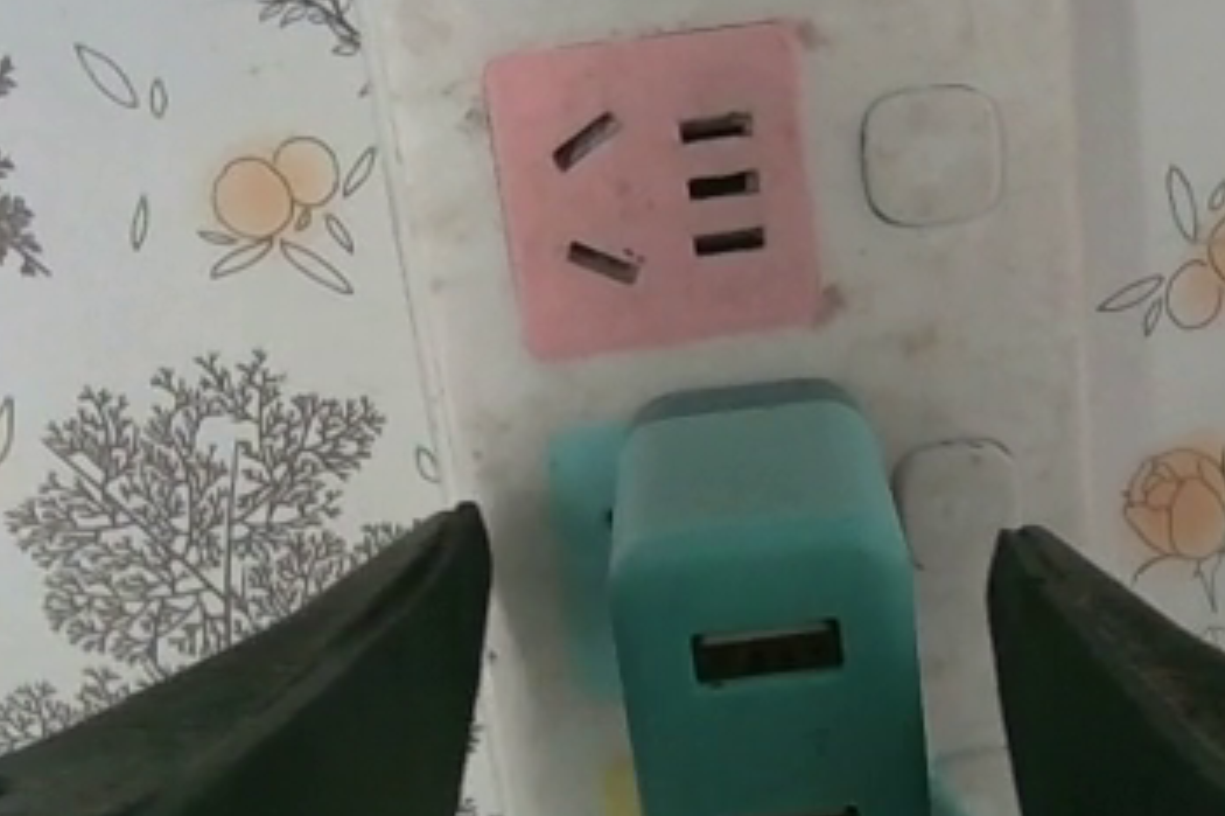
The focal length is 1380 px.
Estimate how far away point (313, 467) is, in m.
0.183
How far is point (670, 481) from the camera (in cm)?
12.8
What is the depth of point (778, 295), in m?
0.156
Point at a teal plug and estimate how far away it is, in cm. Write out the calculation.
Location: (764, 579)
Endpoints: (619, 673), (915, 647)
Apparent size = sqrt((915 - 619)^2 + (673 - 647)^2) = 297 px
Actual size ≈ 2.5 cm
Depth = focal length * actual size / apparent size = 1380 * 2.5 / 297 = 11.6 cm
